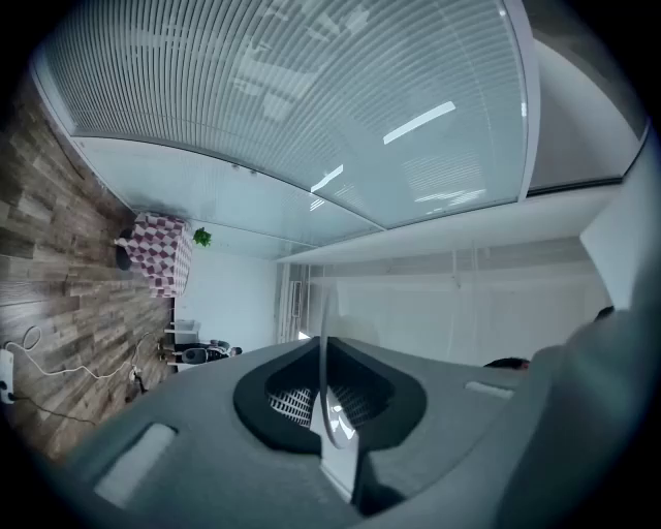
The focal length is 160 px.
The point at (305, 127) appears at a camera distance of 47.4 centimetres.
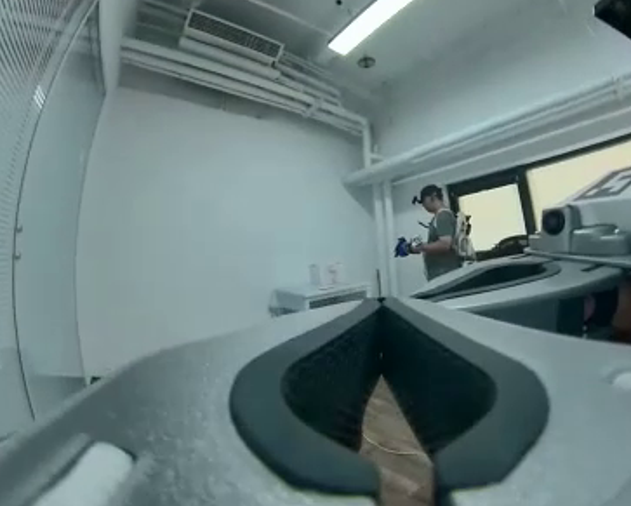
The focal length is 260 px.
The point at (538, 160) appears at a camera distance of 196.1 centimetres.
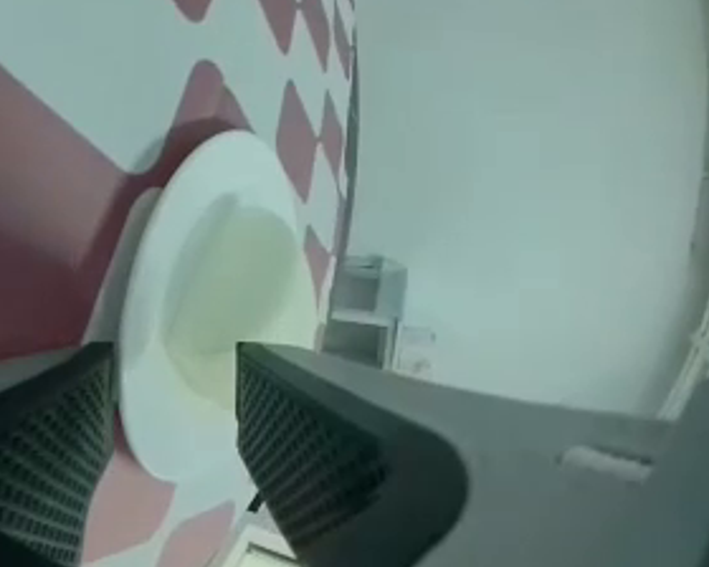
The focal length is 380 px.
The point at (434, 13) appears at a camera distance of 183.6 centimetres.
